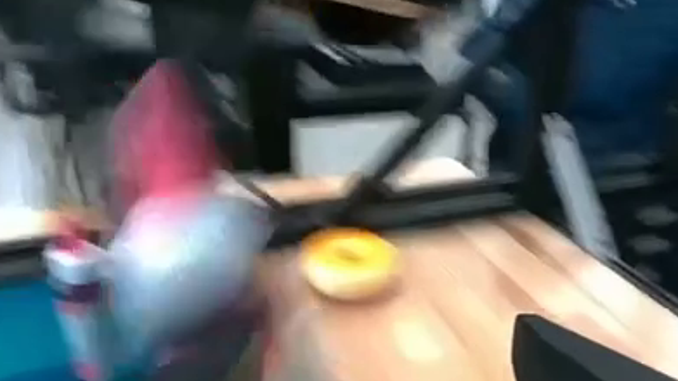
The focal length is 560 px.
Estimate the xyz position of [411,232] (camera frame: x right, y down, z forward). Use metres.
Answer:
(0.076, 0.045, 0.582)

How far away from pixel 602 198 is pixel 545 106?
14.8cm

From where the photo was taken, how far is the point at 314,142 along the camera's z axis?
919mm

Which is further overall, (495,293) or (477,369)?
(495,293)

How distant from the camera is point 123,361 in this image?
0.379 metres

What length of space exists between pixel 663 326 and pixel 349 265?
0.255 meters

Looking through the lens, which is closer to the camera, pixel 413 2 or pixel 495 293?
pixel 413 2

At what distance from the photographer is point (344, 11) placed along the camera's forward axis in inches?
7.57

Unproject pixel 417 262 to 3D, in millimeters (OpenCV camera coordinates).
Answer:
(74, 69, 527)

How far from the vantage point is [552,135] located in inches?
22.84

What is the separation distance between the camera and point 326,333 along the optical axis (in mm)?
430

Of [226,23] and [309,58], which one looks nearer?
[226,23]

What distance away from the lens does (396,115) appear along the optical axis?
911 mm

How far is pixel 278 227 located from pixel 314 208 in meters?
0.052

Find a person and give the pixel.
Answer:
[632,25]

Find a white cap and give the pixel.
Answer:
(172, 258)

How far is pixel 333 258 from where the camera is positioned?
482 mm

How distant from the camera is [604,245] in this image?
0.538 meters

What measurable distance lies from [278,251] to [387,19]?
1.239ft
